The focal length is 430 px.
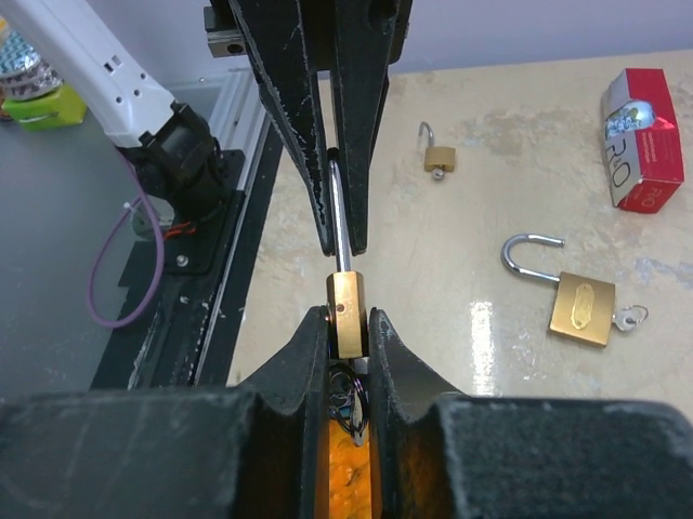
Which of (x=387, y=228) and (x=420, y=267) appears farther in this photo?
(x=387, y=228)

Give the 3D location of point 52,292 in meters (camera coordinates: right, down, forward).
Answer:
(-0.376, 0.033, 0.523)

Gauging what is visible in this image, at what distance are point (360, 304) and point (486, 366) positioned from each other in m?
0.307

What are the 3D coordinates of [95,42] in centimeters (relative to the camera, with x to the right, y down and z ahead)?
(-22.2, -19.2, 36.1)

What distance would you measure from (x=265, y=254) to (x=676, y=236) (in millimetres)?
445

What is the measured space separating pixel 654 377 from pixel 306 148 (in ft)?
1.277

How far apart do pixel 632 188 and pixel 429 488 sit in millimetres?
492

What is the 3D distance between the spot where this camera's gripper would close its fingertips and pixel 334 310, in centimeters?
2.1

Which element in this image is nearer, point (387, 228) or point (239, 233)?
point (387, 228)

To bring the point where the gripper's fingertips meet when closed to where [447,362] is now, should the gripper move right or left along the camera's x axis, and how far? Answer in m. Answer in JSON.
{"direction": "right", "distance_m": 0.090}

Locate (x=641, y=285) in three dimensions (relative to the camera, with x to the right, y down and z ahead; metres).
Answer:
(0.282, 0.020, 0.415)

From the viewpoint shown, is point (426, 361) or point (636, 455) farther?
point (426, 361)

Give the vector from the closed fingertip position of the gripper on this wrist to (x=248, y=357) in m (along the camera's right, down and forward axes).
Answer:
(-0.110, 0.078, 0.295)

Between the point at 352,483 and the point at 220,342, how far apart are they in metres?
0.245

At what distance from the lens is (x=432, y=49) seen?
631 millimetres

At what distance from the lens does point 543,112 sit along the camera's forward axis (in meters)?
0.554

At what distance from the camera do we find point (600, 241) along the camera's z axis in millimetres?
447

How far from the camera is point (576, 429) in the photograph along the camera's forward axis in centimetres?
3.2

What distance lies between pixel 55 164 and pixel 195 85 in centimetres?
25.0

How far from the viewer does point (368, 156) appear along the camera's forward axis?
14.0 cm

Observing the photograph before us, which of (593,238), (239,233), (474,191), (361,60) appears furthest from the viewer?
(239,233)

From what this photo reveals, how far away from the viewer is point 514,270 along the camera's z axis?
44.5cm

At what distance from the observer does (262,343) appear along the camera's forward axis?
0.450 metres

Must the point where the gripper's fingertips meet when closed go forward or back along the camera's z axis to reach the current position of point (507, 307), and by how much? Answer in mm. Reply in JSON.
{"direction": "forward", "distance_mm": 277}

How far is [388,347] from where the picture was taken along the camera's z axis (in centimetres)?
10.4

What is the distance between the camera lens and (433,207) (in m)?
0.504

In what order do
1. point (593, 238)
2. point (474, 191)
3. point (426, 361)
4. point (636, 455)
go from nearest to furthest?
point (636, 455) < point (426, 361) < point (593, 238) < point (474, 191)
